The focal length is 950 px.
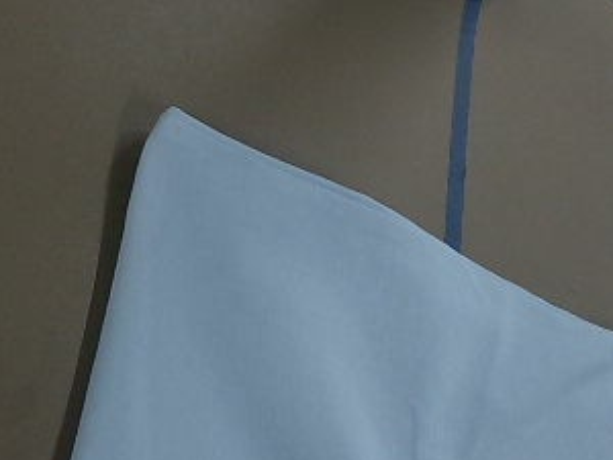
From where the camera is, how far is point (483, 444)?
0.41 m

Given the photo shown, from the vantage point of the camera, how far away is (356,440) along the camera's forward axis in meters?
0.37

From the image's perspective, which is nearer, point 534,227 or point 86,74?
point 86,74

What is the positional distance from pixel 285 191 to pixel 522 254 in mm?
136

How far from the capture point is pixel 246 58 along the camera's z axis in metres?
0.39

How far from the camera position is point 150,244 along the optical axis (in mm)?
337

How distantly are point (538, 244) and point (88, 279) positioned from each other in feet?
0.77

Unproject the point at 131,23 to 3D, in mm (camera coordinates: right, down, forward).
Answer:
(-67, -79, 359)

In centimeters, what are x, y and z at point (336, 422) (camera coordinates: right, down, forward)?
(1.1, 7.3, 36.5)

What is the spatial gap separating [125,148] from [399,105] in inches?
5.67

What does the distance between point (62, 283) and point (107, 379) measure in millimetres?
35

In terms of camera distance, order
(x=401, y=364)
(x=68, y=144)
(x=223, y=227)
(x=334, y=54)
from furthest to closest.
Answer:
(x=334, y=54)
(x=401, y=364)
(x=223, y=227)
(x=68, y=144)

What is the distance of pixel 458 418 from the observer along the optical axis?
15.87 inches

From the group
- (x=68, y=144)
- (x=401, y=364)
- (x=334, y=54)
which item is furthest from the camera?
(x=334, y=54)

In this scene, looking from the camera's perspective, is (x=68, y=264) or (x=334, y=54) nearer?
(x=68, y=264)

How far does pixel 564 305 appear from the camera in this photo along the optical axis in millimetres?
464

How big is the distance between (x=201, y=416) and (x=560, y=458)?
18.4 cm

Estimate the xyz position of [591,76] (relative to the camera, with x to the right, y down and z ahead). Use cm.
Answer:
(15.6, -8.4, 53.0)

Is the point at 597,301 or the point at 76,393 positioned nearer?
the point at 76,393

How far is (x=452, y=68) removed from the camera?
0.46 m

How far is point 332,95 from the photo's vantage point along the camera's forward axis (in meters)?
0.41

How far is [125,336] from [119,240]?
0.03m

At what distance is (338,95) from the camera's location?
41.3cm
